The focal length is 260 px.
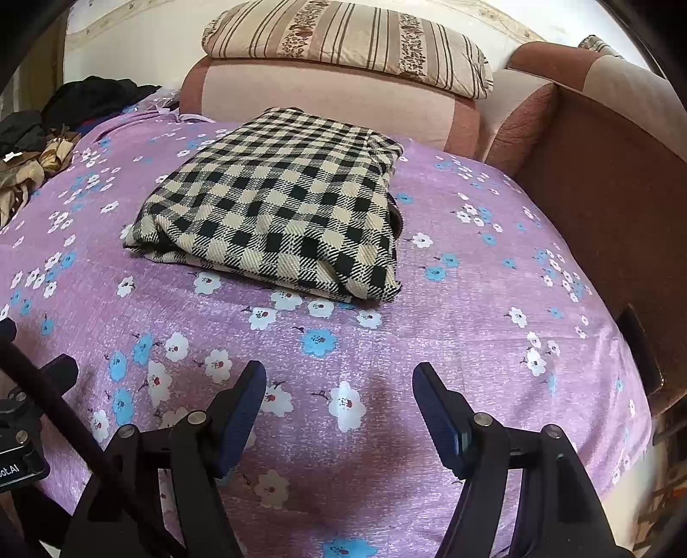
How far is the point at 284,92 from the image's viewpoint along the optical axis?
0.467 m

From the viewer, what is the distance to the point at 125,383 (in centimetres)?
11.6

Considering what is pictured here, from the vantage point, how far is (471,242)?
0.278m

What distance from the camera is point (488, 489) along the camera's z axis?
4.3cm

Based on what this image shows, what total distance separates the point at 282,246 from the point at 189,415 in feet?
0.391

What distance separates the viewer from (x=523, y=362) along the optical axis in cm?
17.3

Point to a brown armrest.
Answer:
(600,180)

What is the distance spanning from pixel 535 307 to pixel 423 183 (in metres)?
0.242

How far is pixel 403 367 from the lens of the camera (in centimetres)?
16.2

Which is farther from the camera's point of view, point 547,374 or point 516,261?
point 516,261

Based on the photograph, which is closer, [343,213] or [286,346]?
[286,346]

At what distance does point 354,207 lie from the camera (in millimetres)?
193

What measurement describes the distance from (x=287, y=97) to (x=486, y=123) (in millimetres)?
524

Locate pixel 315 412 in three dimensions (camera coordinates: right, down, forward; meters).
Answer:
(-0.013, 0.063, 0.133)

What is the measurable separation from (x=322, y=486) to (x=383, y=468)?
34 millimetres

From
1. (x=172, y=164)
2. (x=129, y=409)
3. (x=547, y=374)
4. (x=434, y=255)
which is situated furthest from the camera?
(x=172, y=164)

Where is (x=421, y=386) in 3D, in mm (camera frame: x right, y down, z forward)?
(34, 38, 101)

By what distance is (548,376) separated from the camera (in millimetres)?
162
